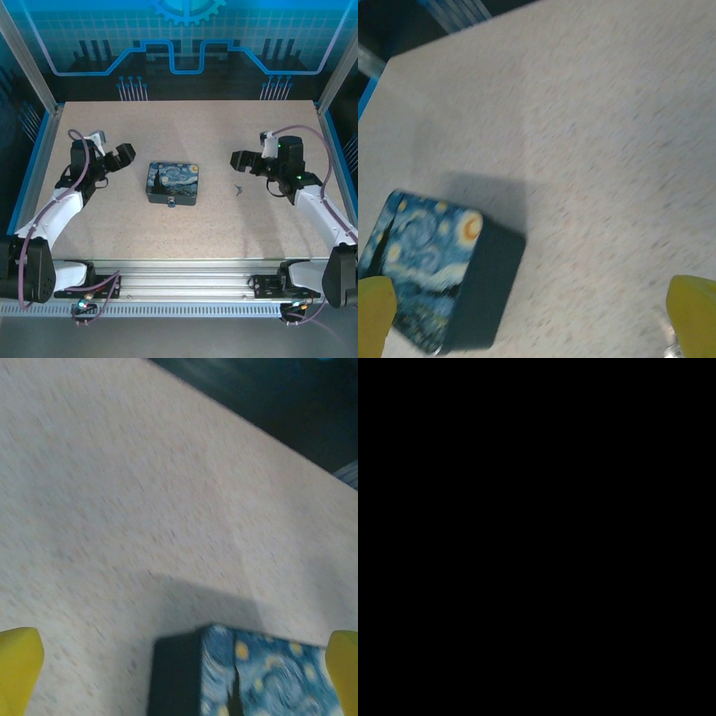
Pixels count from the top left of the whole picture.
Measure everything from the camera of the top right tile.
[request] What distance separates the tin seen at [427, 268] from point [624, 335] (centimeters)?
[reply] 18.4 cm
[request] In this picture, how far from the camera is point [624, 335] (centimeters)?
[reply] 23.6 cm
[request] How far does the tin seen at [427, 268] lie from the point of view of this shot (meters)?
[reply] 0.273 m
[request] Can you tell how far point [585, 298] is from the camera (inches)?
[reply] 10.3 in
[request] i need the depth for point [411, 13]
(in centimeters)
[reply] 59.9 cm
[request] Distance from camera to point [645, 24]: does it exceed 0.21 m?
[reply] yes
